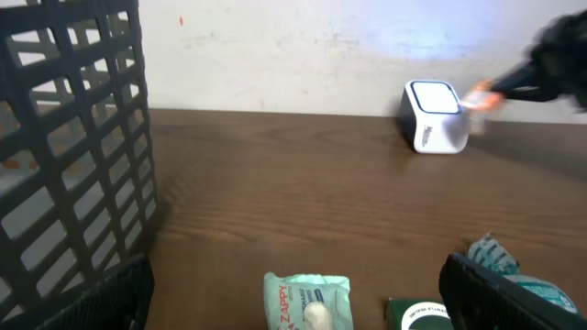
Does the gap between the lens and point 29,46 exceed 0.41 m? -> no
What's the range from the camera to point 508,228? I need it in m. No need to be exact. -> 0.35 m
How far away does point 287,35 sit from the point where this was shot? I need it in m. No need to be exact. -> 0.53 m
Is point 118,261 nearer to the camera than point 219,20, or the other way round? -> point 118,261
